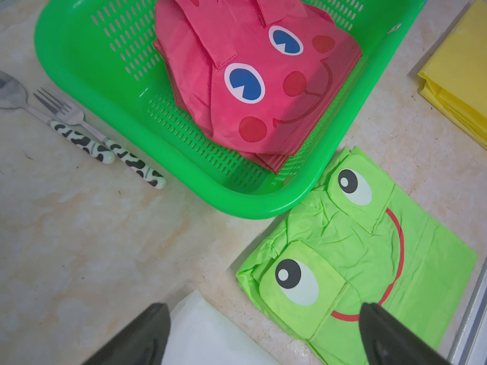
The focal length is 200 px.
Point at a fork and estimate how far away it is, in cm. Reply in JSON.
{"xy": [61, 107], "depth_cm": 23.9}
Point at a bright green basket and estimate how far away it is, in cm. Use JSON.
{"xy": [99, 58], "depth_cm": 19.7}
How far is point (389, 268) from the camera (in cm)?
24.7
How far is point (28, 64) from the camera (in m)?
0.249
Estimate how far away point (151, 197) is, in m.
0.234
